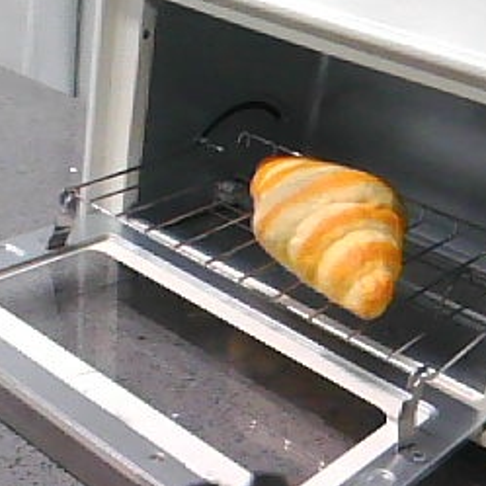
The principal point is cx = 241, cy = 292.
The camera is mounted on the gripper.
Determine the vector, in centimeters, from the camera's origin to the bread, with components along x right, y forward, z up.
(4.3, 48.7, 3.7)

